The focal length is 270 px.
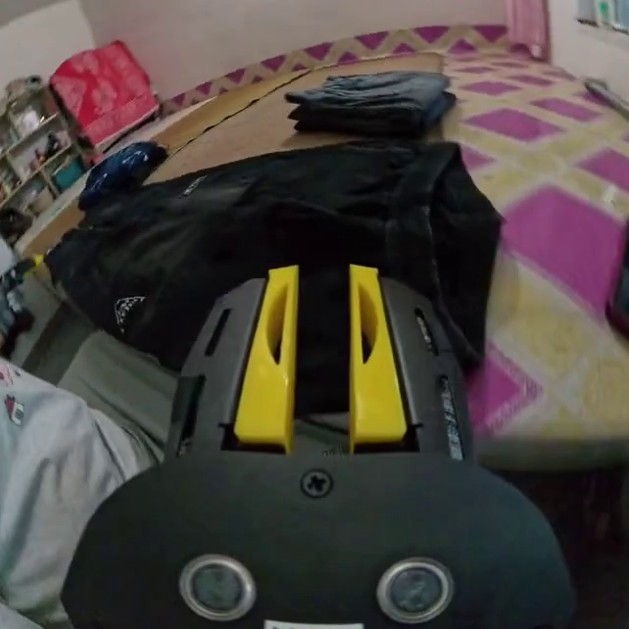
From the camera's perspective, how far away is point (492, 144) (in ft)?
1.29

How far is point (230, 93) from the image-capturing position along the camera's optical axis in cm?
188.6

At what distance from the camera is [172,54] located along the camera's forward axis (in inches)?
76.28

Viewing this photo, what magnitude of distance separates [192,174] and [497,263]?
2.525 feet

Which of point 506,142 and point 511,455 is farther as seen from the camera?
point 506,142

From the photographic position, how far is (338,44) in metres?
1.55

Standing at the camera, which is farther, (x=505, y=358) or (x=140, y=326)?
(x=140, y=326)

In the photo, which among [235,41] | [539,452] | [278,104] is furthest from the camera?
[235,41]

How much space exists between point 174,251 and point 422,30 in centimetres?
236.2

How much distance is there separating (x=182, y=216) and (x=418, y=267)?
46.9cm

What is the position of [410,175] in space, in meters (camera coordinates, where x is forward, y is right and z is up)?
(0.335, 0.133, 0.189)

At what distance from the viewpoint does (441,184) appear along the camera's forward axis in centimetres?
31.2

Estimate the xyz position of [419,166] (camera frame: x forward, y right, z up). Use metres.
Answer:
(0.344, 0.155, 0.212)

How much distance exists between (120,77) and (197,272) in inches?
149.87

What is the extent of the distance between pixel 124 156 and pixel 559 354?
4.586ft

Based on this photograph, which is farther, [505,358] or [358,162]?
[358,162]

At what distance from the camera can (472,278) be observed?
23.0cm

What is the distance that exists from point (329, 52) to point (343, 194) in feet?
7.72

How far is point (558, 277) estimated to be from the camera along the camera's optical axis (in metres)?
0.21

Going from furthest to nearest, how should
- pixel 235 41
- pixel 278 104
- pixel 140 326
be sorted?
pixel 235 41 → pixel 278 104 → pixel 140 326

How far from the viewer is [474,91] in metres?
0.61

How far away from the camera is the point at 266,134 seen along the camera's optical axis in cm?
74.6

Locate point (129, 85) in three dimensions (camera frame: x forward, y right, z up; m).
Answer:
(2.109, -2.295, 2.617)
